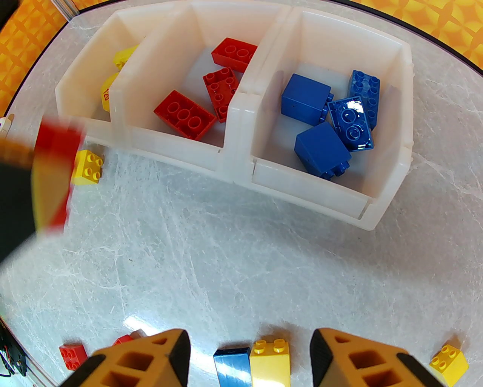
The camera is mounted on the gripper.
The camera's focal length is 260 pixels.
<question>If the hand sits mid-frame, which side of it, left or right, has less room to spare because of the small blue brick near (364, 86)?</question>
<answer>Right.</answer>
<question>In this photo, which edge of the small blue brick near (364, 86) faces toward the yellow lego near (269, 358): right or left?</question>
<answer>Left.</answer>
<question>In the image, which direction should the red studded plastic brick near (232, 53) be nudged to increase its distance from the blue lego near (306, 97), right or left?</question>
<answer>Left.</answer>
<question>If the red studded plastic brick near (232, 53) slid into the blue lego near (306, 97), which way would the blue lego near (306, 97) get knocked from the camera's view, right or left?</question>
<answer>Right.</answer>
